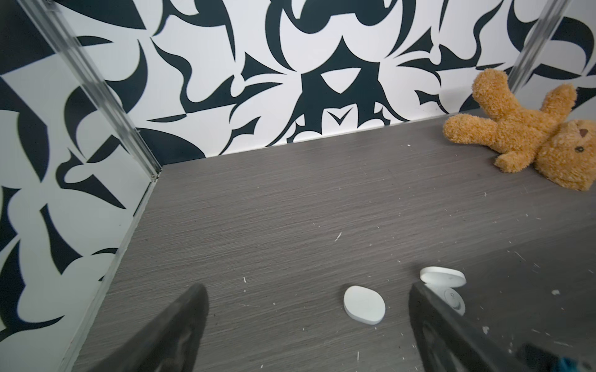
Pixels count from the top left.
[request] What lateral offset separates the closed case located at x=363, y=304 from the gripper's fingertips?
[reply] 88 millimetres to the right, more or less.
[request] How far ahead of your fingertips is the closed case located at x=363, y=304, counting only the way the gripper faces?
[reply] Approximately 133 millimetres.
